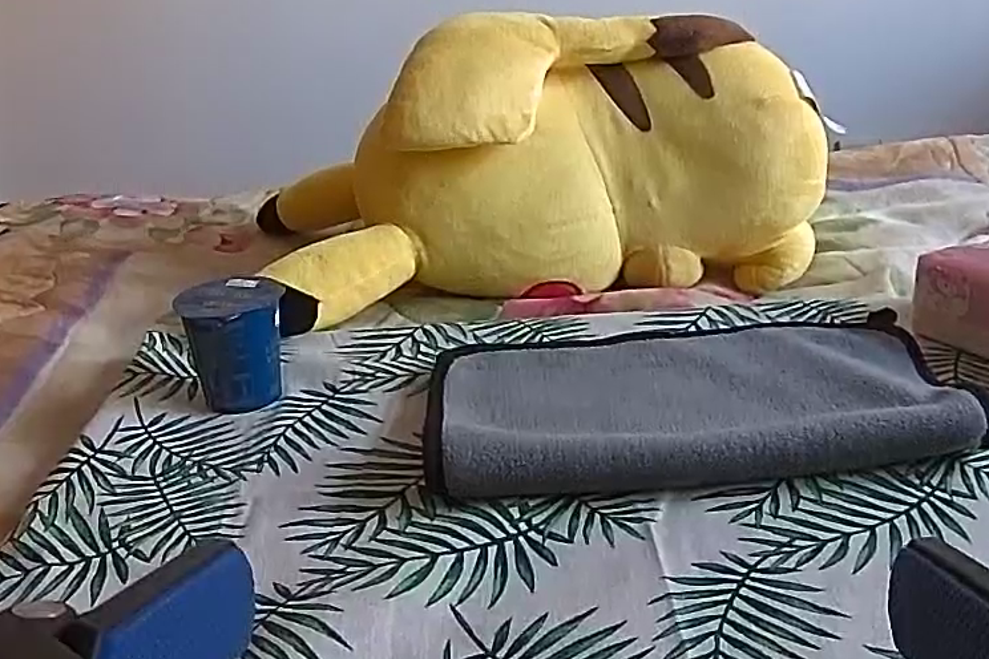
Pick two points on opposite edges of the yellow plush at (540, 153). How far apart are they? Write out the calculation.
Physical span ~ 21.0 cm
Edge pixels: (529, 15), (551, 280)
Span in pixels = sqrt((551 - 529)**2 + (280 - 15)**2) = 266 px
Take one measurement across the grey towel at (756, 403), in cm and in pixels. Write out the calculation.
Physical span ~ 27.9 cm
Edge pixels: (426, 429), (966, 387)
Span in pixels = sqrt((966 - 426)**2 + (429 - 387)**2) = 542 px
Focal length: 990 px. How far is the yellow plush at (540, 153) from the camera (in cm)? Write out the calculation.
Depth = focal length * physical span / span in pixels = 990 * 21.0 / 266 = 78.2 cm
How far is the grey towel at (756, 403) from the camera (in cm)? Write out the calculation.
Depth = focal length * physical span / span in pixels = 990 * 27.9 / 542 = 51.0 cm
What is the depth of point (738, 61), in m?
0.777
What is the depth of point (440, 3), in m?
1.676
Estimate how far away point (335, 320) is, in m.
0.681
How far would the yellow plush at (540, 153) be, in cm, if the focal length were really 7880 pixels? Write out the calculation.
Depth = focal length * physical span / span in pixels = 7880 * 21.0 / 266 = 622.1 cm
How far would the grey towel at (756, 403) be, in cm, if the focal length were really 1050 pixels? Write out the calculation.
Depth = focal length * physical span / span in pixels = 1050 * 27.9 / 542 = 54.0 cm
